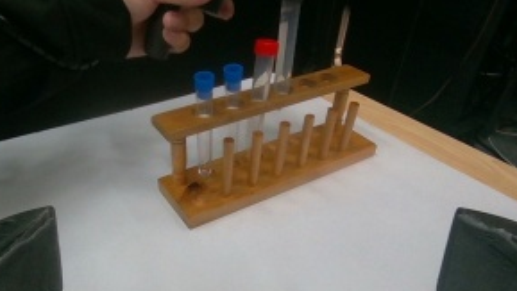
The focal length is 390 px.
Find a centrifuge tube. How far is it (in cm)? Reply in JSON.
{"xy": [203, 77], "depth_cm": 32.3}
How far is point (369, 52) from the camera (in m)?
1.438
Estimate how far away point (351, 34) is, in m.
1.441
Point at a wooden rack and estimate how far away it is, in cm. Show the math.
Pixel: (258, 172)
Endpoints: (172, 171), (353, 123)
Size in pixels = √((353 − 172)² + (171 − 123)²) = 187 px
Real size ≈ 19.4 cm
Distance from the camera = focal length × real size / size in pixels = 390 × 19.4 / 187 = 40.5 cm
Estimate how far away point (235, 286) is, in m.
0.303
